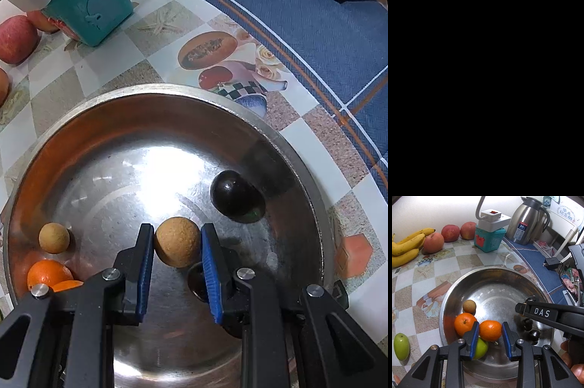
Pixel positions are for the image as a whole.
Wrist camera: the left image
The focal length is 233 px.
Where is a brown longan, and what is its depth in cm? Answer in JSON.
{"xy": [177, 246], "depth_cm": 11.7}
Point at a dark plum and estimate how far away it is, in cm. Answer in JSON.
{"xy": [236, 194], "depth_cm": 12.2}
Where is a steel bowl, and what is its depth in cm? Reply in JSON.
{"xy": [160, 91], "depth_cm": 13.9}
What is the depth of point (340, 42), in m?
0.145
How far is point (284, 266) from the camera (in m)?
0.119
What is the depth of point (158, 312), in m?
0.140
